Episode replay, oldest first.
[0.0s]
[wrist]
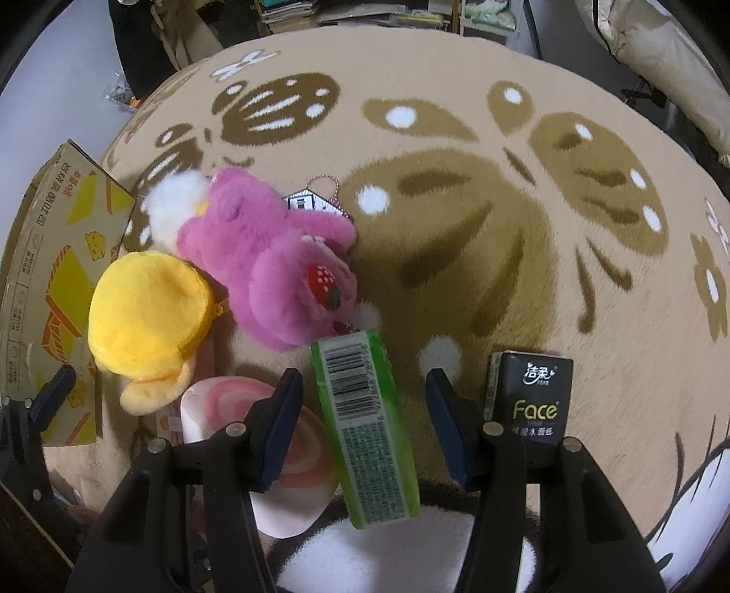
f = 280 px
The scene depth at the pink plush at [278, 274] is 11.3cm.
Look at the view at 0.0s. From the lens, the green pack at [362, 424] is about 9.1cm away.
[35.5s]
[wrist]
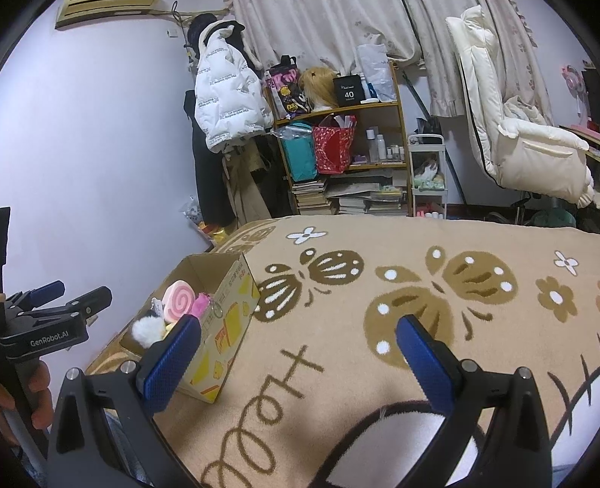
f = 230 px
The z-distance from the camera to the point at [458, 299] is 32.6cm.
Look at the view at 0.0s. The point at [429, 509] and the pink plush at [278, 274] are 14.7cm apart.
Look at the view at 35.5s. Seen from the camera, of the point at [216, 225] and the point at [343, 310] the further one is the point at [216, 225].
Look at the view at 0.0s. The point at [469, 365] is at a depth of 14.2cm.
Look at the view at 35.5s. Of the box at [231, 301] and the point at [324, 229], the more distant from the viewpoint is the point at [324, 229].
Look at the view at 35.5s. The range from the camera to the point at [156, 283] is 120.2cm.
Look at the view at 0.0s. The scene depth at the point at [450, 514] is 12.0cm.
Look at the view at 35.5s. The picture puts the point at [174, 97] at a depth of 115.6cm.
